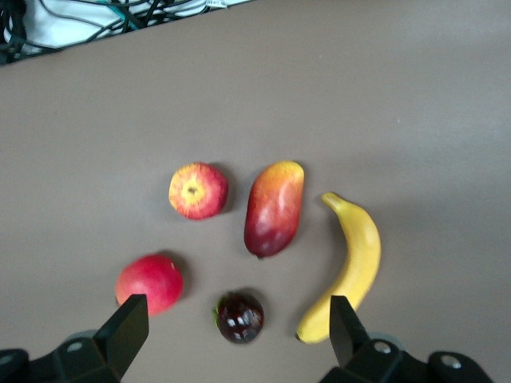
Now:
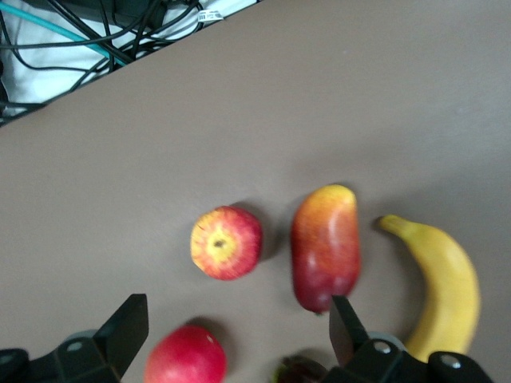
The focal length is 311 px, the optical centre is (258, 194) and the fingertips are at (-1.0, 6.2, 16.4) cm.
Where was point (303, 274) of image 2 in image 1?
[253, 225]
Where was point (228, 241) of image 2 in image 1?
[199, 189]
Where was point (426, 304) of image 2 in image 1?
[343, 264]
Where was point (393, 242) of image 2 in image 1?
[328, 213]
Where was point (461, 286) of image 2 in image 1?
[369, 254]
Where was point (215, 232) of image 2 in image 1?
[190, 180]
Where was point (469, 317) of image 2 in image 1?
[369, 276]
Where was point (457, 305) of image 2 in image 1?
[364, 267]
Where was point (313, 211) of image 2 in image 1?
[269, 178]
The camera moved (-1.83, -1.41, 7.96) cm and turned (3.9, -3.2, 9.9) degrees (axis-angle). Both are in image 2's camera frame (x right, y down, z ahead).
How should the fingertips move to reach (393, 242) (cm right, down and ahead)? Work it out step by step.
Match in image 1: (328, 213)
Lens distortion: small
With the camera's turn undone = (328, 213) rotated by (-3.9, 3.2, -9.9) degrees = (351, 221)
Parallax in x = 351 - 393 = -42 px
Pixels from centre = 351 - 258 = 93 px
Depth = (focal length * move right - pixels from centre * move ahead) / parallax = (311 * (-1.83) - 93 * 7.96) / (-42) = (-569.13 - 740.28) / (-42) = -1309.41 / (-42) = 31.2 cm
Right of the camera ≈ 13.7 cm
Down from the camera ≈ 4.8 cm
From the fingertips = (right, down, depth) - fingertips = (13.7, 4.8, 31.2) - (-1.0, 6.2, 16.4) = (14.7, -1.4, 14.8) cm
Is that point where the fingertips would close? no
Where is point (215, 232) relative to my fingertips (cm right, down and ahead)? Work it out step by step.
Match in image 1: (190, 180)
Lens distortion: small
With the camera's turn undone = (190, 180) rotated by (-3.9, 3.2, -9.9) degrees = (208, 211)
Parallax in y = 211 - 232 = -21 px
Pixels from centre = 211 - 194 = 17 px
Depth = (focal length * move down - pixels from centre * move ahead) / parallax = (311 * (-1.41) - 17 * 7.96) / (-21) = (-438.51 - 135.32) / (-21) = -573.83 / (-21) = 27.3 cm
Right of the camera = (x - centre x) * depth / focal length = (215 - 258) * 27.3 / 311 = -3.8 cm
Down from the camera = (y - centre y) * depth / focal length = (232 - 194) * 27.3 / 311 = 3.3 cm
From the fingertips = (right, down, depth) - fingertips = (-3.8, 3.3, 27.3) - (-1.0, 6.2, 16.4) = (-2.8, -2.9, 10.9) cm
Is that point where the fingertips would close? no
